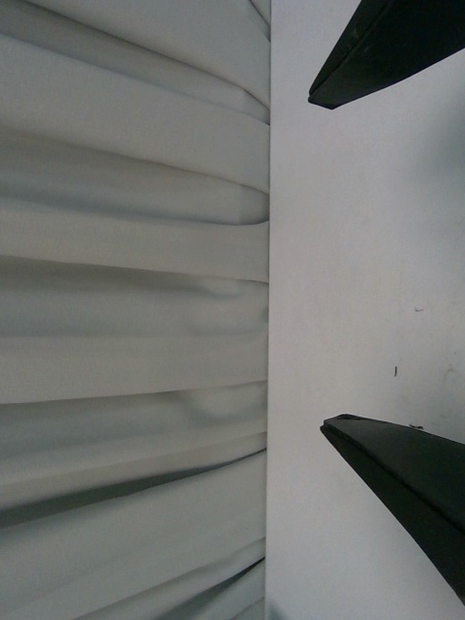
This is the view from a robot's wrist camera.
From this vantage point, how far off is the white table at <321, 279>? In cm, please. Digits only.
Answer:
46.6
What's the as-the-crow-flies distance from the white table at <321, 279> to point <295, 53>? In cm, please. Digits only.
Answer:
30.0
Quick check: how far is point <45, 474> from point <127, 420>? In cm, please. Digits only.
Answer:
9.6
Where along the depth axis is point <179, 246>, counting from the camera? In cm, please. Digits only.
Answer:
44.4
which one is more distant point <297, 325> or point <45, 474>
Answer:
point <297, 325>
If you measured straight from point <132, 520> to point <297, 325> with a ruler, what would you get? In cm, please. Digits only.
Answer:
30.4
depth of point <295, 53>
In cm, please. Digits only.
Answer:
49.9
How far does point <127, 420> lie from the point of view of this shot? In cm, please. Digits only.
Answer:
43.6
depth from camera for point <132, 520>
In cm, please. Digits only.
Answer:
43.4
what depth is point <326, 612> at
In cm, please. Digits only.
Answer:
46.2
